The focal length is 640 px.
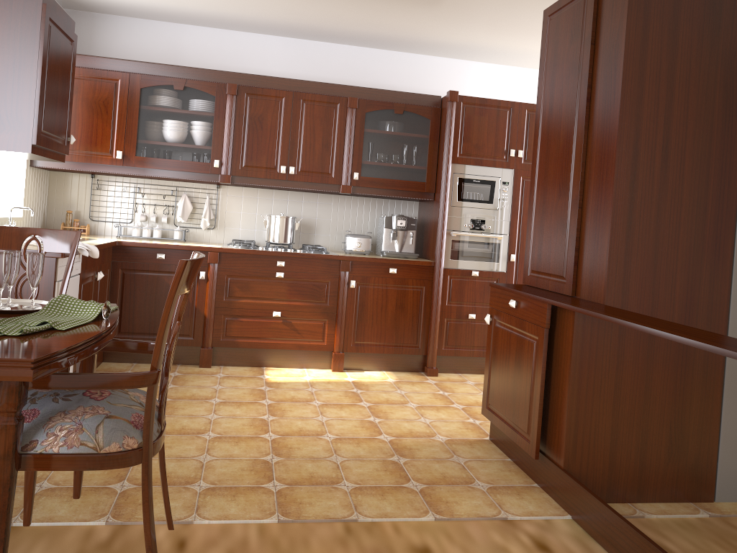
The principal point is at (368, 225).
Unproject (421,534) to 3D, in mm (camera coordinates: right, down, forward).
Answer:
(183, 1068, 2199)

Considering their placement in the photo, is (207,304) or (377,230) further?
(377,230)

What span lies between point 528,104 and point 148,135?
2722 mm

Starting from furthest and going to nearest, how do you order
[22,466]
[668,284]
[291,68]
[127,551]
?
[291,68] → [668,284] → [127,551] → [22,466]

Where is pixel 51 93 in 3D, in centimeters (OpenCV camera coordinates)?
(-155, -65, 311)

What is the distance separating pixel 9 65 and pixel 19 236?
101 cm

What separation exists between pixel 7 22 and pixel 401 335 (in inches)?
120

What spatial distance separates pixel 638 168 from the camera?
256 centimetres

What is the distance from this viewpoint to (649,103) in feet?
8.40

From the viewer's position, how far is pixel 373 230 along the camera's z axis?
5.09 metres

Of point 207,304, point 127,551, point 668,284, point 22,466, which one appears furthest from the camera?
point 207,304

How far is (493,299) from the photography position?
125 inches

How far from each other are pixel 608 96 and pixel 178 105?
9.50 feet

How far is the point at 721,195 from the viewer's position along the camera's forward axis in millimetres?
2628

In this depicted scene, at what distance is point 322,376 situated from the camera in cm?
427

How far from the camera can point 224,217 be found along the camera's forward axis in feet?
16.0

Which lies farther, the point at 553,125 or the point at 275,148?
the point at 275,148

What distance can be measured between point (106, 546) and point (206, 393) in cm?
170

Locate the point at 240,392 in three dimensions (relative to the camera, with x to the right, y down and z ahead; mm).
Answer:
(-755, 982, 3738)

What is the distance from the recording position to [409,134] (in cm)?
467

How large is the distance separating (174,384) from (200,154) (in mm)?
1554

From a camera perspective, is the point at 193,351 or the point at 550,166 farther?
the point at 193,351

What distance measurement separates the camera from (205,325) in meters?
4.28
